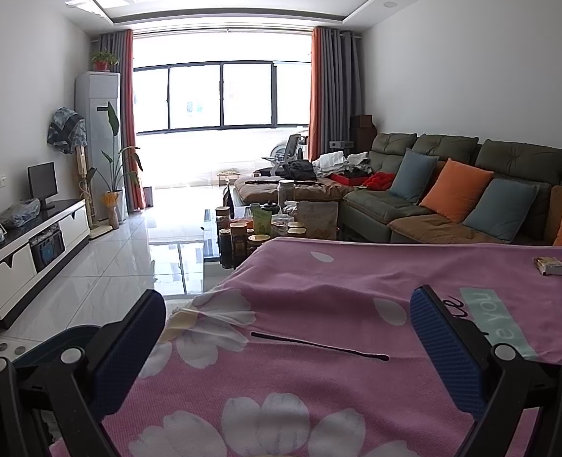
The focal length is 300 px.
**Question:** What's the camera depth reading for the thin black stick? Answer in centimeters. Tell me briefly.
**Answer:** From the viewpoint of this photo, the thin black stick is 25 cm away.

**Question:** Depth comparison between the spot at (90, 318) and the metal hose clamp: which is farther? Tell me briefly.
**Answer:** I don't see the metal hose clamp anywhere in the frame.

